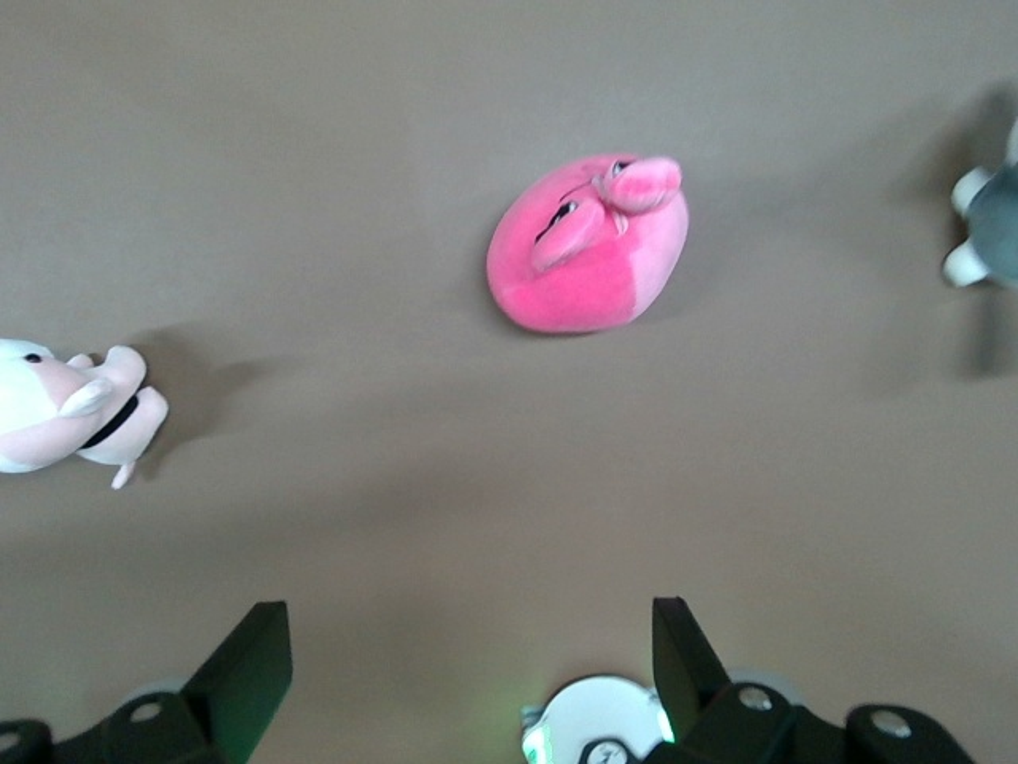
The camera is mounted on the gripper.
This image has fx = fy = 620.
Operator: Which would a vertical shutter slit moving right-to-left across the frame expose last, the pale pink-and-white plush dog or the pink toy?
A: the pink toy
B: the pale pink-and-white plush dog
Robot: B: the pale pink-and-white plush dog
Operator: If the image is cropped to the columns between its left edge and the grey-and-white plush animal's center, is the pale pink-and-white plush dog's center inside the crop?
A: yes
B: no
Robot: A: yes
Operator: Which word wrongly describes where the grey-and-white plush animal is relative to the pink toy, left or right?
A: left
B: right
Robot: A: left
